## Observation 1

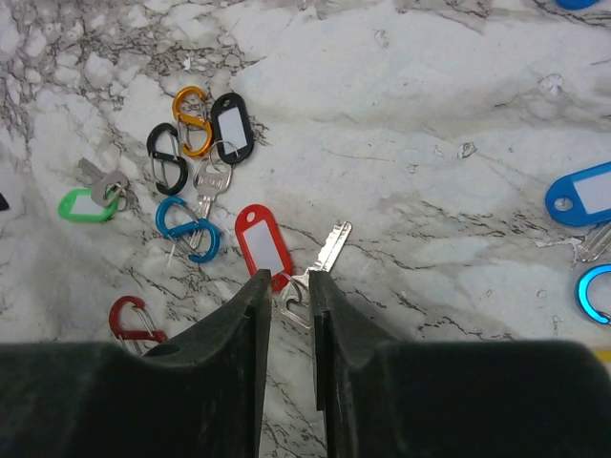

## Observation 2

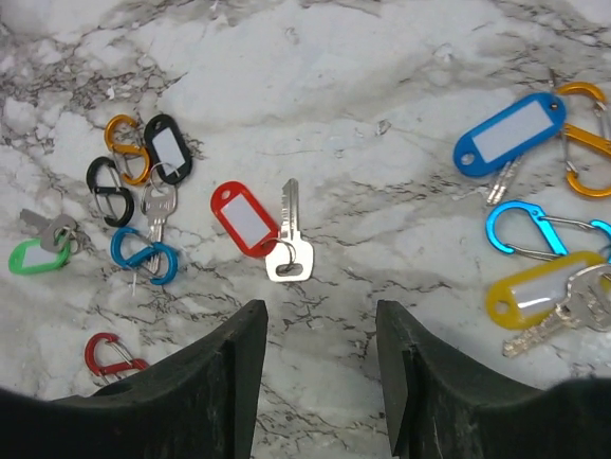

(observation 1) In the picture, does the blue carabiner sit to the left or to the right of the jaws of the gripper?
Right.
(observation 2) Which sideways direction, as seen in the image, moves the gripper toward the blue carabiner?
Left.
